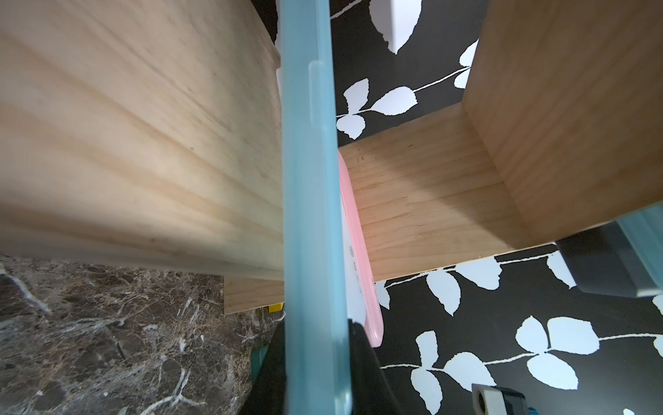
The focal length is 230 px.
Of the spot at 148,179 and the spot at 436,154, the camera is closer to the spot at 148,179.
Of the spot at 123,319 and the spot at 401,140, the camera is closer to the spot at 123,319.
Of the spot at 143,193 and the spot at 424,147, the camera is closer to the spot at 143,193.
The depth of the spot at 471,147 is 30.8 cm.
